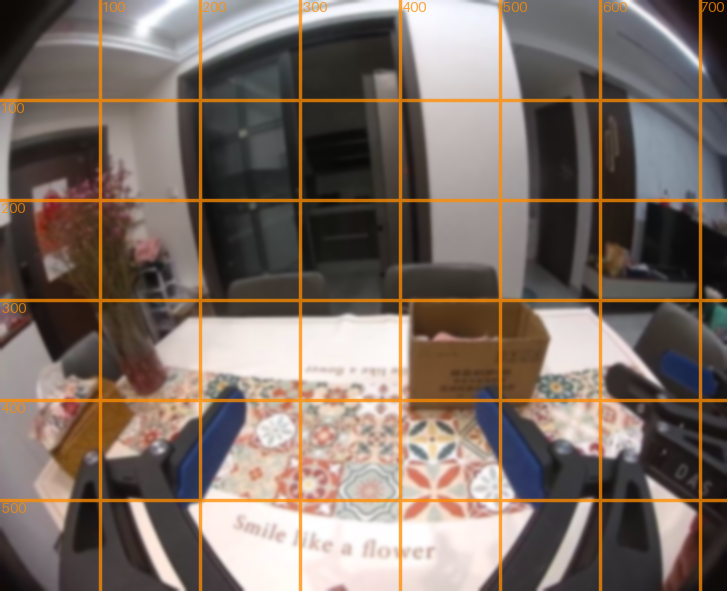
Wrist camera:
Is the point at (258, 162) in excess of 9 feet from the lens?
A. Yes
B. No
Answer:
B.
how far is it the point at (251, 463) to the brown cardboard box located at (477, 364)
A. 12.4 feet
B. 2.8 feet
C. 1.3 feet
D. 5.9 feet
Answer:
C.
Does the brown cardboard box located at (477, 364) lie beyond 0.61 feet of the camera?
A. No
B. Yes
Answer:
B.
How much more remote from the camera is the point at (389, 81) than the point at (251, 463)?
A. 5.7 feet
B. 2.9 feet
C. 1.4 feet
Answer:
B.
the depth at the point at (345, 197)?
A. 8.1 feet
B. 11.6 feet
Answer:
B.
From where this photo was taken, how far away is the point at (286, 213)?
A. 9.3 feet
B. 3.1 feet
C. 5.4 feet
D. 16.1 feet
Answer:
C.
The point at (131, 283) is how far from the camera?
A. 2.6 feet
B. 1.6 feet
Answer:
B.
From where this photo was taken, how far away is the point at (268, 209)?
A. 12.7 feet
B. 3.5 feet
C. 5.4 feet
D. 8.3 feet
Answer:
C.
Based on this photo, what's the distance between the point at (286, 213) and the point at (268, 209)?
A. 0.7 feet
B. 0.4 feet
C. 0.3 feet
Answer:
B.
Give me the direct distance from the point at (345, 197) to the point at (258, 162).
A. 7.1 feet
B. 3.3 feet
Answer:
A.
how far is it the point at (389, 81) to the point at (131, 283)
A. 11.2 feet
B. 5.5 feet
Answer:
B.
